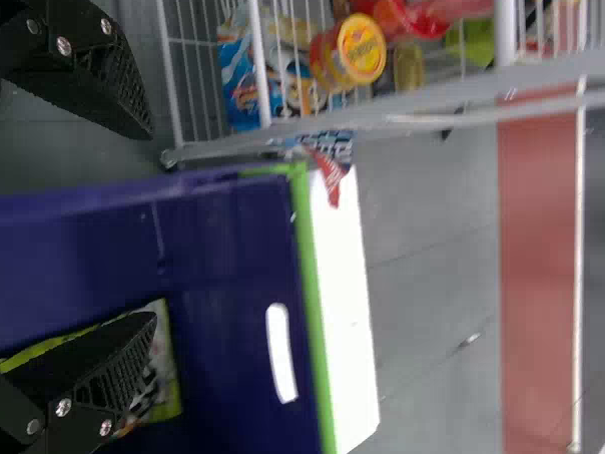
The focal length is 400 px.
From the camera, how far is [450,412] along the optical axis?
1.454 meters

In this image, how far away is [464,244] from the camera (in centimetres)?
141.6

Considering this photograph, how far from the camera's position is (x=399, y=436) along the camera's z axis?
1.280 meters

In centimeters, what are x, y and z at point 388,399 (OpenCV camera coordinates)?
(26.7, 53.8, 122.7)

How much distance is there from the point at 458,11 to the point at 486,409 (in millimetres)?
1676

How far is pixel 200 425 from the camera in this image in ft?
1.765

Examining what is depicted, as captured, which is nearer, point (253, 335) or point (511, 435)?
point (253, 335)

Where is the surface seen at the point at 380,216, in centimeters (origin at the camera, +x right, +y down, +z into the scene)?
(22.2, -2.9, 113.3)

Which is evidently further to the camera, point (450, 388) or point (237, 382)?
point (450, 388)

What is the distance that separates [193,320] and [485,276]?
132.9 cm

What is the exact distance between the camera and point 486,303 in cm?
154.8

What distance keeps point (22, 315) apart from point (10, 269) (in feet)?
0.187

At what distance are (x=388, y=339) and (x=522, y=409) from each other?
39.09 inches

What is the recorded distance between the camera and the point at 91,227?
50.8 centimetres

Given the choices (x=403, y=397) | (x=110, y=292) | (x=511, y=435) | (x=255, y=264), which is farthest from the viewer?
(x=511, y=435)

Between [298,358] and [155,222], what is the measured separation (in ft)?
1.036

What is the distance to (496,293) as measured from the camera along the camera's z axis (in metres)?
1.594

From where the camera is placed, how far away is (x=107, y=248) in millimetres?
521

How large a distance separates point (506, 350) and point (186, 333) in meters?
1.603

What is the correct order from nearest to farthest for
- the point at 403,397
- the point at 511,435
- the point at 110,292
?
the point at 110,292, the point at 403,397, the point at 511,435

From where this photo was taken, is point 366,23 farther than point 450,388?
No

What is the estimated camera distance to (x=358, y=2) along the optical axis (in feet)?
1.506

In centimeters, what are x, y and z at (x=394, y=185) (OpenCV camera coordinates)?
(27.0, -12.2, 116.0)
